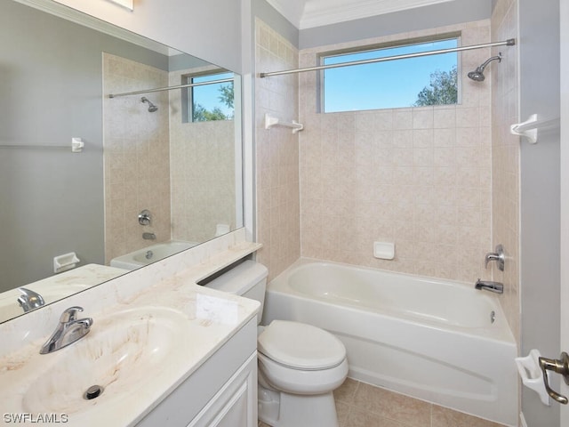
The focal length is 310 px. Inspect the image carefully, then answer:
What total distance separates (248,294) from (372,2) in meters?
2.38

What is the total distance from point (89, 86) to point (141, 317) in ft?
2.86

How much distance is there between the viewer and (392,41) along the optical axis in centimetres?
244

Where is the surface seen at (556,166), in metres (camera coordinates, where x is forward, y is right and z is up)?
(1.08, 0.95, 0.16)

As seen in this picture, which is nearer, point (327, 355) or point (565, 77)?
point (565, 77)

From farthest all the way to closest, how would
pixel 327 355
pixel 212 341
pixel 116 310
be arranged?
pixel 327 355 > pixel 116 310 > pixel 212 341

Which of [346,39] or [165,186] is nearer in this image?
[165,186]

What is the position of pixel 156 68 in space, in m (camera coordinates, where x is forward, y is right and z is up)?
(1.45, -0.60, 0.68)

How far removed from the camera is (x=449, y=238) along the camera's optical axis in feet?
7.89

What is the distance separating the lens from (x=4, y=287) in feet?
3.01

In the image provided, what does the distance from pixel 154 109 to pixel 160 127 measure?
86mm

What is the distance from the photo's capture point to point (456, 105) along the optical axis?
2.28 meters

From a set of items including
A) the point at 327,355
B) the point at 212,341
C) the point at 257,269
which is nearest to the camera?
the point at 212,341

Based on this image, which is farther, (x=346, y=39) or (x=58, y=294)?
(x=346, y=39)

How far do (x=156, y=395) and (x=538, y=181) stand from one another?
1.55 metres

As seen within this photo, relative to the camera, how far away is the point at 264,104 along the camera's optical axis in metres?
2.17

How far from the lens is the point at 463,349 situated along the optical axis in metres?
1.69

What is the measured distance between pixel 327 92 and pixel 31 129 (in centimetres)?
226

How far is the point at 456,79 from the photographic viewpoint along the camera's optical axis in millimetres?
2320

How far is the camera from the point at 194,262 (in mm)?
1626

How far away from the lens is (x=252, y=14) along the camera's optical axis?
79.4 inches

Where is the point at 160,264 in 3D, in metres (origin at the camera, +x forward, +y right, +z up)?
(1.42, -0.57, -0.24)

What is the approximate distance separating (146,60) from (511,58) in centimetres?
186
